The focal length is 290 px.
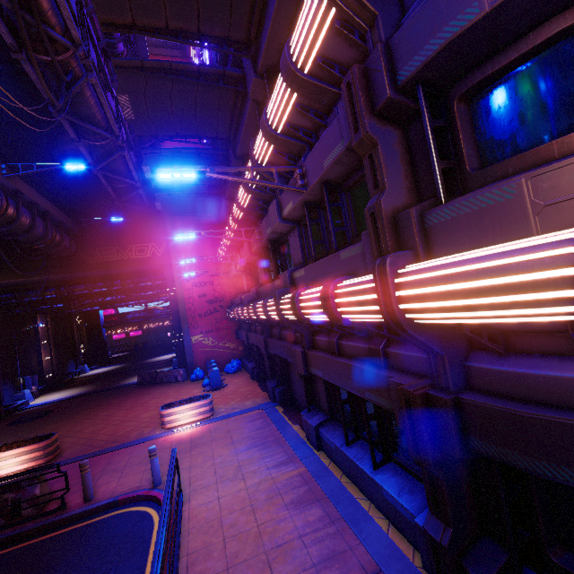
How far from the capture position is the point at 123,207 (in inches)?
902

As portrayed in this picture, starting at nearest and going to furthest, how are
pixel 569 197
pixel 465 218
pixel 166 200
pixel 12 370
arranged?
pixel 569 197
pixel 465 218
pixel 166 200
pixel 12 370

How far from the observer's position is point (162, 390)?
764 inches

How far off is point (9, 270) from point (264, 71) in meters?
22.9

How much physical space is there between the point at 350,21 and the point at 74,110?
13.5m

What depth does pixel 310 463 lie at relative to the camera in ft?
26.0

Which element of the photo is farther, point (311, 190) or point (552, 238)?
point (311, 190)

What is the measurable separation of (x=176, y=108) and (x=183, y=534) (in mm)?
13435

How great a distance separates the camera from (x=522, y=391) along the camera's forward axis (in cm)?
318

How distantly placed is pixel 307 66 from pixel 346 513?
8.78 m

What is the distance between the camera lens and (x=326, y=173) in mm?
6012

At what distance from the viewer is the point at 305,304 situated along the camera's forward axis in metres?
6.51

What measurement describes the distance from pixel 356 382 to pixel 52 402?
82.6ft

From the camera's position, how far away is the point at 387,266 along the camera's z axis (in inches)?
141

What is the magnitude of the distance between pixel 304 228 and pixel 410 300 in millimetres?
5897

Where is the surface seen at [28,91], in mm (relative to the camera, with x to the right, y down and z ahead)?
(-15073, -11364, 16719)

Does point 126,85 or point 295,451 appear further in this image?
point 126,85

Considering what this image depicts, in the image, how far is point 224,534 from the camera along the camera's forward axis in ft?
19.5

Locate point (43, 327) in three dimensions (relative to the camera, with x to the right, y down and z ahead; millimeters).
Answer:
(-24830, 4161, 29266)

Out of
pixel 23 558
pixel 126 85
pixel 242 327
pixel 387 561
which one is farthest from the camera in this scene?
pixel 242 327

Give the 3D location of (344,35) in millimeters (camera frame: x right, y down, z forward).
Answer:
(908, -3948, 4504)

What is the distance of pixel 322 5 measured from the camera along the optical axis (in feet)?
14.1

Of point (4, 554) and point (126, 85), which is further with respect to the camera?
point (126, 85)
